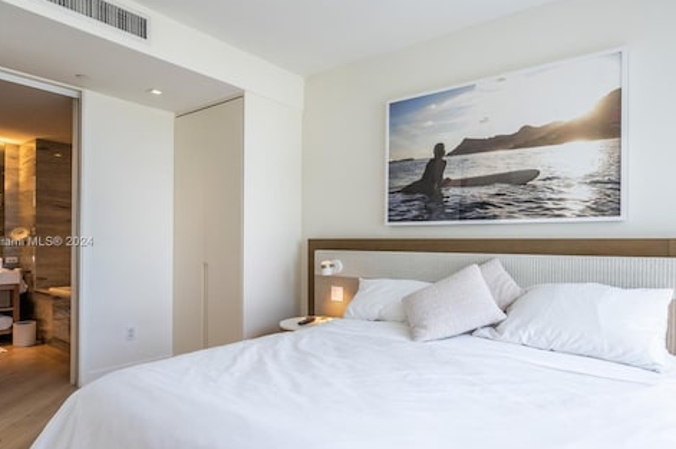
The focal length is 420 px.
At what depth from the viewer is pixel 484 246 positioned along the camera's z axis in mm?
2709

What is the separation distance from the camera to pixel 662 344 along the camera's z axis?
1.73 metres

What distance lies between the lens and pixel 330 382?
1.52 metres

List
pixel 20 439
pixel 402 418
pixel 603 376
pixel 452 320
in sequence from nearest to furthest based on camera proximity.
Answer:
pixel 402 418 → pixel 603 376 → pixel 452 320 → pixel 20 439

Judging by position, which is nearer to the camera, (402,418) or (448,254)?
(402,418)

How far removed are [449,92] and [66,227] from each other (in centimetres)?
478

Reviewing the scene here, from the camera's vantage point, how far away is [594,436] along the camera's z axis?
1027mm

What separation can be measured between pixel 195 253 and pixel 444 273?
230 cm

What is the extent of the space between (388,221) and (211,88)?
1.76 metres

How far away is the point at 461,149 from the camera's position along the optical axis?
289cm

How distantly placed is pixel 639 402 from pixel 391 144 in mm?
2401

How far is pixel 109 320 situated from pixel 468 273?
3049mm

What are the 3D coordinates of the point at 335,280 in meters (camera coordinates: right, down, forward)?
(-0.01, 0.47, 3.46)

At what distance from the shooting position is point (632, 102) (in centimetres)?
222

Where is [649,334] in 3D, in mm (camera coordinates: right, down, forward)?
(1371, 486, 1725)

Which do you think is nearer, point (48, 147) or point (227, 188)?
point (227, 188)

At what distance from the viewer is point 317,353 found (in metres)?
1.97

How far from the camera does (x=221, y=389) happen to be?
1.45m

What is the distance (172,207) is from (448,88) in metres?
2.78

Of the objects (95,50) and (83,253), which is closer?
(95,50)

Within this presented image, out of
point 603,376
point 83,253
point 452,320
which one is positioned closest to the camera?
point 603,376

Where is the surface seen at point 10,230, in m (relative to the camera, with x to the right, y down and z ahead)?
(-3.96, 0.08, 5.44)

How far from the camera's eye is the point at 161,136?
4144 mm
